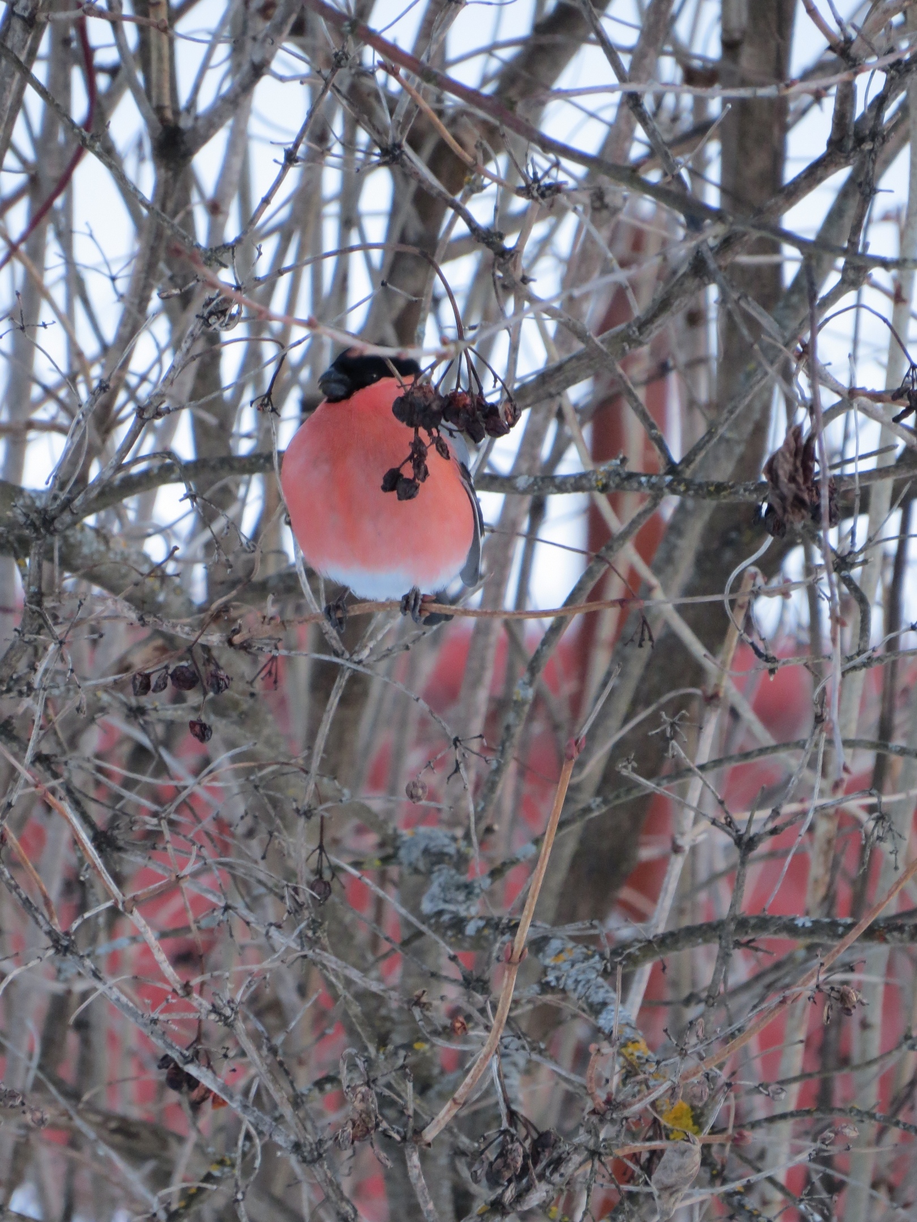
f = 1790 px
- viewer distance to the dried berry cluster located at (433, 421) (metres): 0.68
